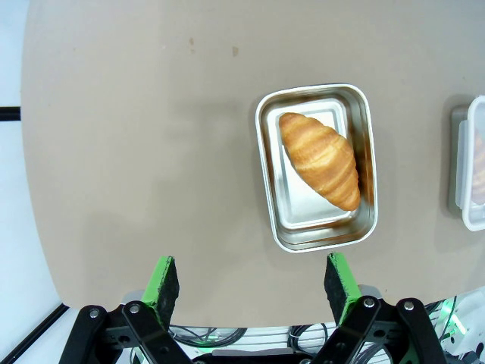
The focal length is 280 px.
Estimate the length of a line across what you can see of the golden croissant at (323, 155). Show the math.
True span ≈ 6.7 cm
Edges: (303, 179), (341, 136)
Apparent span = √((341 - 303)² + (179 - 136)²) = 57 px
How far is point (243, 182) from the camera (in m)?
0.355
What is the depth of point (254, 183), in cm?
35.5
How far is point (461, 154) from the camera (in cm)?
29.8
